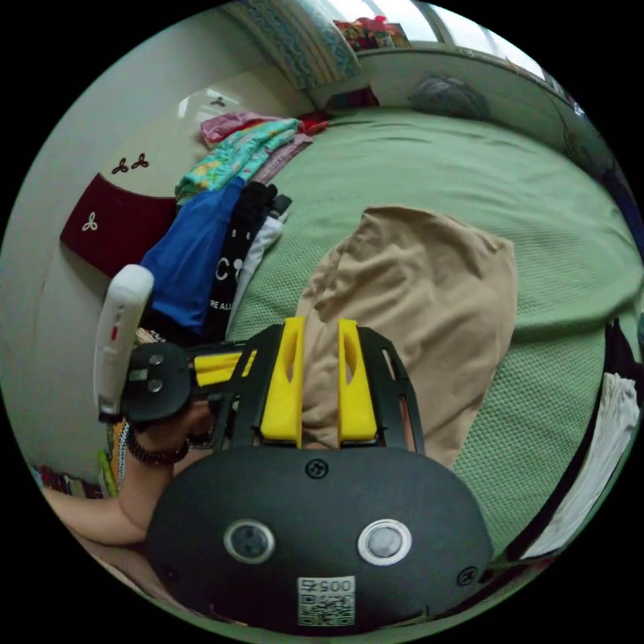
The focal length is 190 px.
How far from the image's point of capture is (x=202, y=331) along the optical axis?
0.387m

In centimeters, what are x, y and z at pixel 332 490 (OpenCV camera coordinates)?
(0.2, 4.5, 4.0)

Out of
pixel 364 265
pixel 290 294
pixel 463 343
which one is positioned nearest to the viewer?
pixel 463 343

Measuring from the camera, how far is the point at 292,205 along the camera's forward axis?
1.648 feet

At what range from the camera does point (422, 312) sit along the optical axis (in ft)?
0.815

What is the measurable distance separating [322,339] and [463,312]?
0.214 metres

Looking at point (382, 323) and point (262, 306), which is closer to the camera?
point (382, 323)

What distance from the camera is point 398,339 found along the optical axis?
252mm

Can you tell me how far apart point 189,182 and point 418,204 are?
2.995 feet

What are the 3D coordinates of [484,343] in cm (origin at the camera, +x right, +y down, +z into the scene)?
(21.6, 2.3, 19.6)

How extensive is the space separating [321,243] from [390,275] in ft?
0.623

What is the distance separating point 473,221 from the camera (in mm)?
273

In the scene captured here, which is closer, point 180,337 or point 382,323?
point 382,323

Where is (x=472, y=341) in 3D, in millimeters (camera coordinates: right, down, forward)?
(202, 20, 206)

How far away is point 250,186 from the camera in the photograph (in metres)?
0.338

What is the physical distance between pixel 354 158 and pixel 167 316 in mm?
786

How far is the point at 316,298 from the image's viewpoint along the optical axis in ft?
1.064

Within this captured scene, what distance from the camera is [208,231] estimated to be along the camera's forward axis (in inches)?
14.13

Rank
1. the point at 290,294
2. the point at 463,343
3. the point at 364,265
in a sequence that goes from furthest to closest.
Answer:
1. the point at 290,294
2. the point at 364,265
3. the point at 463,343

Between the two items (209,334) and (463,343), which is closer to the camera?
(463,343)

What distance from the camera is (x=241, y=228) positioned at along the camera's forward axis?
35.1 cm

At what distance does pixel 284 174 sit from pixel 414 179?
0.578 metres

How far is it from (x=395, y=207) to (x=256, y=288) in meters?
0.337
